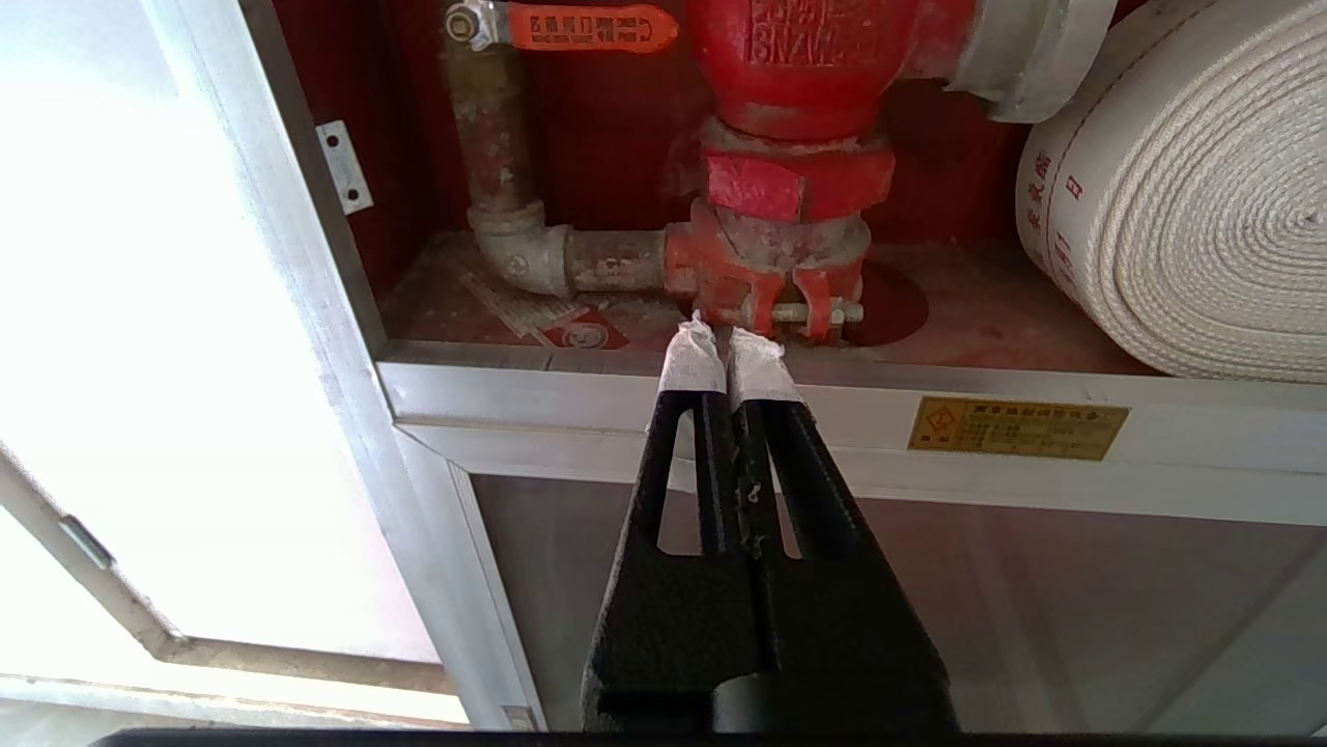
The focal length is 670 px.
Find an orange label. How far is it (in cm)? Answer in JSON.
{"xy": [1016, 427], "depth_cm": 31.3}
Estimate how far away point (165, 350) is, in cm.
65.5
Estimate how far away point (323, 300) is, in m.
0.314
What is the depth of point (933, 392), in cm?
30.7
